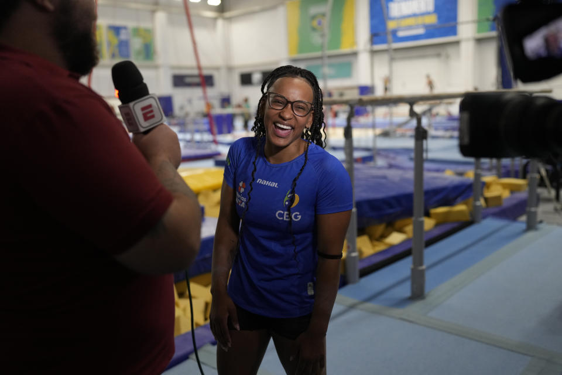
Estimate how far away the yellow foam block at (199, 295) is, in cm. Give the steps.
Endpoints: (191, 279), (207, 320)
Physical size ≈ 27.8 cm
Size in the image = √((207 − 191)² + (320 − 279)²) = 44 px
Focal length ≈ 460 px
Distance = focal length × physical size / size in the image = 460 × 27.8 / 44 = 290.6 cm
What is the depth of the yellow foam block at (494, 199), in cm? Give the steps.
Endpoints: (484, 198), (503, 198)
Physical size ≈ 22.1 cm
Size in the image = 503 − 484 = 19 px
Distance = focal length × physical size / size in the image = 460 × 22.1 / 19 = 535.1 cm
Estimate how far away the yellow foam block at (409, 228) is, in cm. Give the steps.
Endpoints: (402, 229), (435, 225)
Physical size ≈ 32.3 cm
Size in the image = √((435 − 402)² + (229 − 225)²) = 33 px
Distance = focal length × physical size / size in the image = 460 × 32.3 / 33 = 450.2 cm
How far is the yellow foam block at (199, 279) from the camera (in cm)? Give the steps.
Endpoints: (190, 281), (211, 275)
Physical size ≈ 15.3 cm
Size in the image = √((211 − 190)² + (281 − 275)²) = 22 px
Distance = focal length × physical size / size in the image = 460 × 15.3 / 22 = 319.9 cm
